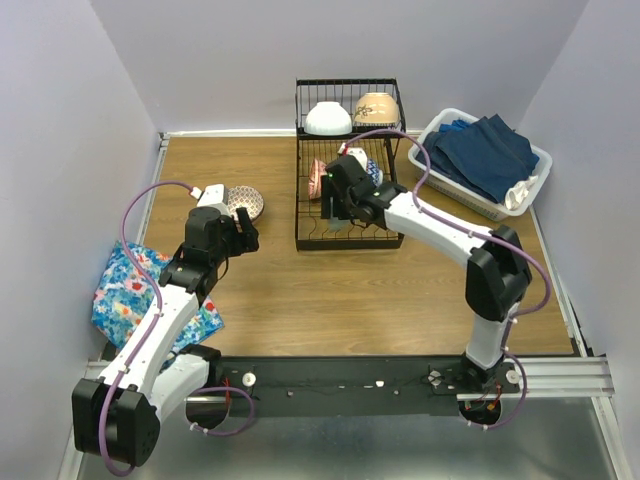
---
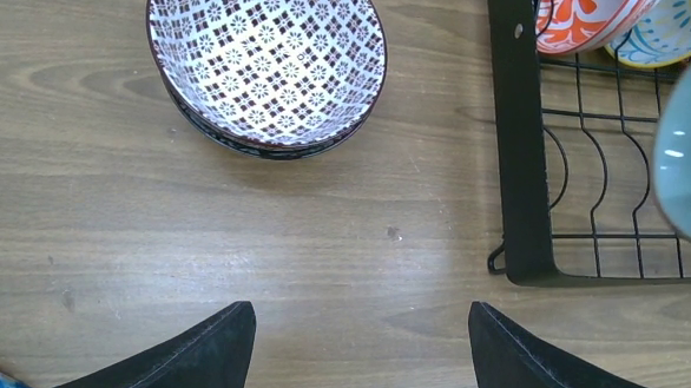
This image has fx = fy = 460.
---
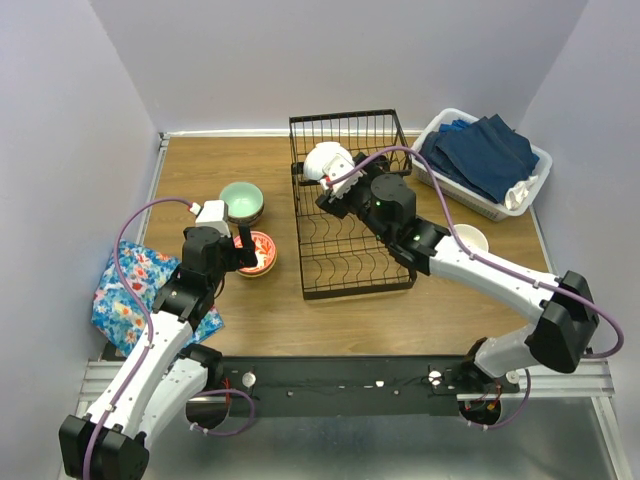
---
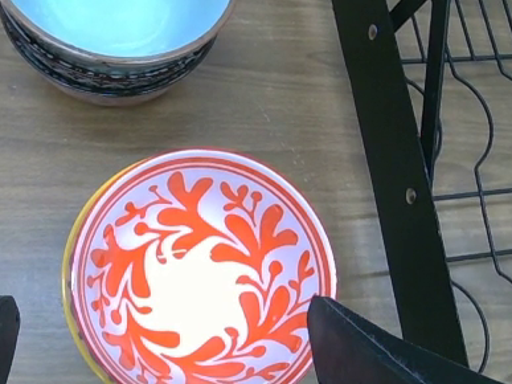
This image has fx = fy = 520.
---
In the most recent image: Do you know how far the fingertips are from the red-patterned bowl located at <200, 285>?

Around 11.6 cm

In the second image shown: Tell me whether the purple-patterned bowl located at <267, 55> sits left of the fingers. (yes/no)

Yes

